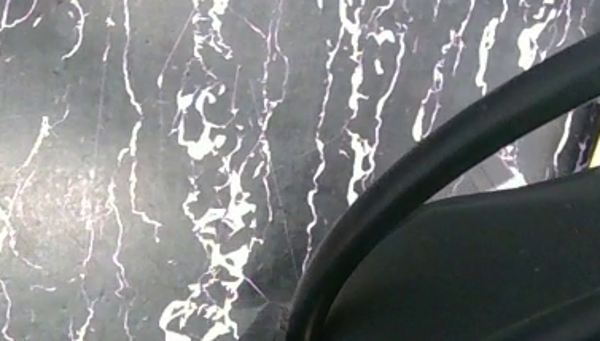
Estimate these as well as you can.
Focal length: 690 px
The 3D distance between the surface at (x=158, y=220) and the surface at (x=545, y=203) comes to 14 in.
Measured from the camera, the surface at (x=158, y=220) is 16 in away.
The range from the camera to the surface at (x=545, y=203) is 3 in.
